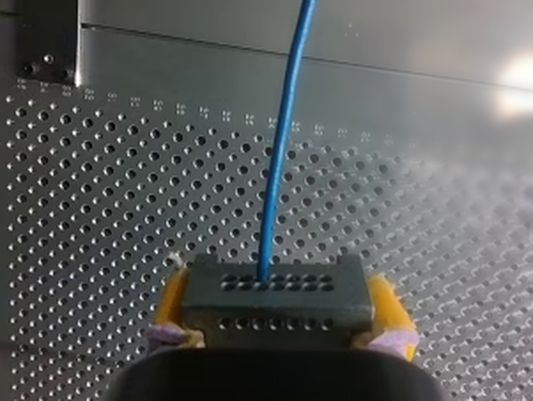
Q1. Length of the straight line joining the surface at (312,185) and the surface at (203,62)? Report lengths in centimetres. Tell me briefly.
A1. I'd say 13.9 cm.

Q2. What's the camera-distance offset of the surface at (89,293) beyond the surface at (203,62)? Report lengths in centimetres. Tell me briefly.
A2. Just about 7.5 cm.

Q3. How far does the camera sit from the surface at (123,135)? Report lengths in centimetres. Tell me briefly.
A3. It's roughly 47.1 cm from the lens.

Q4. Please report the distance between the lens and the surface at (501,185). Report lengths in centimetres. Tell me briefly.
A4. Depth: 45.4 cm.

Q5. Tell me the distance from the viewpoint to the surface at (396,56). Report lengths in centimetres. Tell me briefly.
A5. 43.0 cm.

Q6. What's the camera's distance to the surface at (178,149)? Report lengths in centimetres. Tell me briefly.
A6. I'd say 47.0 cm.

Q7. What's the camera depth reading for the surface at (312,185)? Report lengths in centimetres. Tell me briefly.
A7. The depth is 46.8 cm.

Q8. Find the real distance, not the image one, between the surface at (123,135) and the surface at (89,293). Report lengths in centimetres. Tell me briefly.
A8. I'd say 16.3 cm.

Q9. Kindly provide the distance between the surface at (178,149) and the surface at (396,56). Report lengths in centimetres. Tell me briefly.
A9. That's roughly 19.9 cm.

